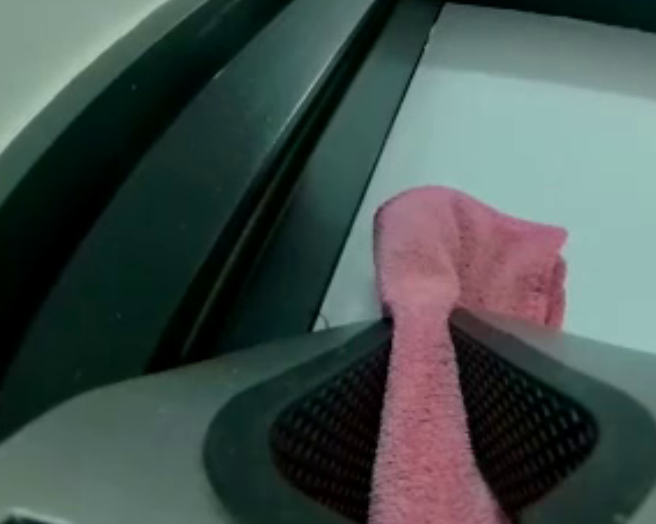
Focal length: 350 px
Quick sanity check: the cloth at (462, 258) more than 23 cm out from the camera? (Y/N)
N
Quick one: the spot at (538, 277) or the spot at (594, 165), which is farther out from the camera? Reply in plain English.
Between the spot at (538, 277) and the spot at (594, 165), the one that lies farther from the camera is the spot at (594, 165).
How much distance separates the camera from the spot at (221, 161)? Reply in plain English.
In camera coordinates, the spot at (221, 161) has a depth of 8.5 cm.
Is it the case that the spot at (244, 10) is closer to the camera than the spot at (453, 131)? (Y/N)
Y
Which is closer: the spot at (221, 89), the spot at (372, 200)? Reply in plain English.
Between the spot at (221, 89) and the spot at (372, 200), the one closer to the camera is the spot at (221, 89).
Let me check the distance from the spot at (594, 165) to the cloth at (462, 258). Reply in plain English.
The spot at (594, 165) and the cloth at (462, 258) are 10.6 cm apart.
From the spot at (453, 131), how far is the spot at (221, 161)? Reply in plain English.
Measured point to point, the spot at (453, 131) and the spot at (221, 161) are 13.9 cm apart.
